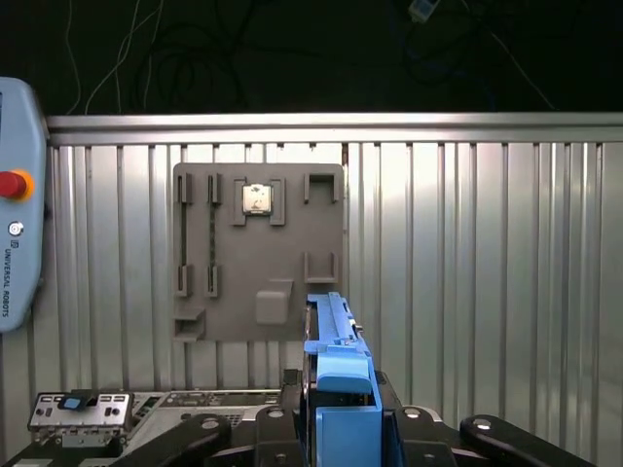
Quick one: depth of the disk at (344, 371)? (in m)
Answer:
Roughly 0.128 metres
Is the surface at (525, 54) at a shallower depth than the surface at (414, 378)?
Answer:
Nope
How far away does the surface at (519, 272) sit from the point where this was shot? (in m)
Answer:
Roughly 0.484 metres
Please report the distance between the lens and the surface at (481, 75). (in m)
Answer:
Roughly 1.304 metres
Estimate the camera's range to the surface at (81, 352). (in m)
Answer:
Roughly 0.484 metres
